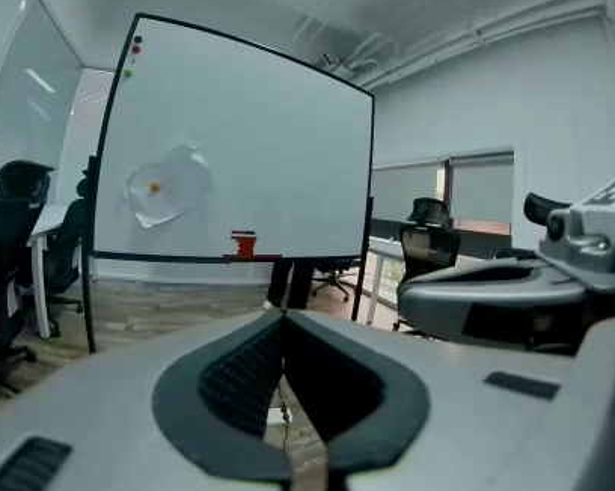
Could you estimate how far the point at (x=359, y=33) is from the camera? -> about 2.3 meters
Which object has the greater depth, the point at (x=172, y=327) or the point at (x=189, y=339)? -> the point at (x=172, y=327)
Please verify whether the lens is less than 5 meters from the point at (x=439, y=122). -> yes
When you look at this photo, can you tell me which of the two, the point at (x=139, y=274) or the point at (x=338, y=241), is positioned farther away from the camera that took it? -> the point at (x=139, y=274)
